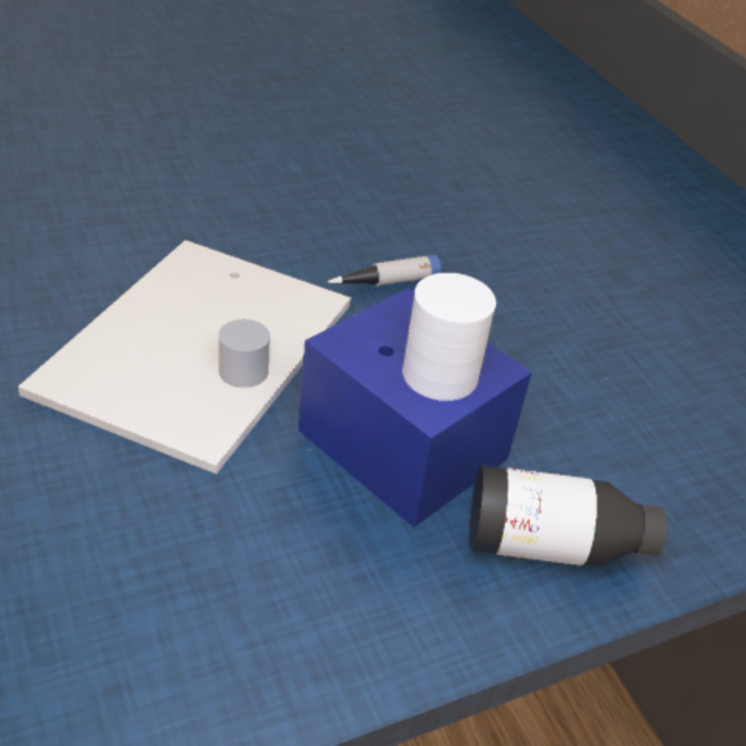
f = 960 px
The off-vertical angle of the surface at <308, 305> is 90°.
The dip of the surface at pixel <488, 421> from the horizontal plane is 90°.
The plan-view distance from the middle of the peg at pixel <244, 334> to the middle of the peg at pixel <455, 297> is 14 cm.
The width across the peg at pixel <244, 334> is 3 cm.
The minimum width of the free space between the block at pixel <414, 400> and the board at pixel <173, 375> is 3 cm.
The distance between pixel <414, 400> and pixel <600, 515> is 13 cm.
